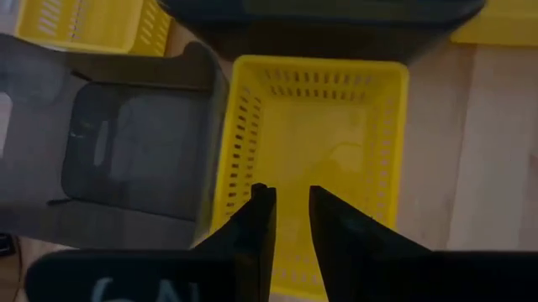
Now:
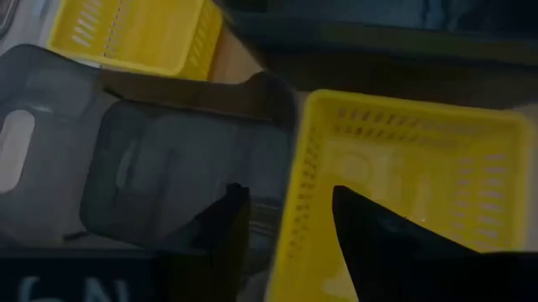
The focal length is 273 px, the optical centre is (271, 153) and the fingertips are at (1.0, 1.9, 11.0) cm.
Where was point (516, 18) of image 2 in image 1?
out of view
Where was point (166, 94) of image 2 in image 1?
[125, 72]
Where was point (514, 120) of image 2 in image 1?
[396, 68]
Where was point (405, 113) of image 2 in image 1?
[317, 70]
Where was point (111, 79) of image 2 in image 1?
[76, 62]
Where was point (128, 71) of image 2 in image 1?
[85, 52]
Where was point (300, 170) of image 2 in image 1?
[234, 133]
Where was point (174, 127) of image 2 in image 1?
[136, 104]
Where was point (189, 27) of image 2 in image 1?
[136, 8]
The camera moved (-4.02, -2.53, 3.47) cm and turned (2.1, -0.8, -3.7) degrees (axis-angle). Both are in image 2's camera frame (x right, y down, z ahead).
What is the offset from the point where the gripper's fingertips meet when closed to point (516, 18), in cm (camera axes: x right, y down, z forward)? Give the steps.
Match in image 1: out of view, so can't triangulate
Depth by eye ≈ 19.2 cm
Right of the camera ≈ 17.5 cm
Down from the camera ≈ -9.6 cm
Offset = (right, down, depth) - fingertips = (17.5, -9.6, 19.2) - (1.0, 1.9, 11.0) = (16.5, -11.5, 8.2) cm
Is that point where the fingertips would close? no
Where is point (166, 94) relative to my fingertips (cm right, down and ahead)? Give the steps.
Match in image 1: (125, 72)
Lens distortion: small
Without the rotation = (125, 72) rotated by (-2.1, 0.8, 3.7) degrees = (136, 74)
Disparity in x = 136 - 166 = -30 px
Pixels from centre = 136 - 271 = -135 px
Depth = (focal length * move right - pixels from centre * move ahead) / disparity = (273 * (-4.02) - (-135) * 3.47) / (-30) = (-1097.46 - (-468.45)) / (-30) = -629.01 / (-30) = 21.0 cm
Right of the camera = (x - centre x) * depth / focal length = (166 - 271) * 21.0 / 273 = -8.1 cm
Down from the camera = (y - centre y) * depth / focal length = (94 - 153) * 21.0 / 273 = -4.5 cm
Offset = (right, down, depth) - fingertips = (-8.1, -4.5, 21.0) - (1.0, 1.9, 11.0) = (-9.1, -6.4, 10.0) cm
Is that point where the fingertips would close? no
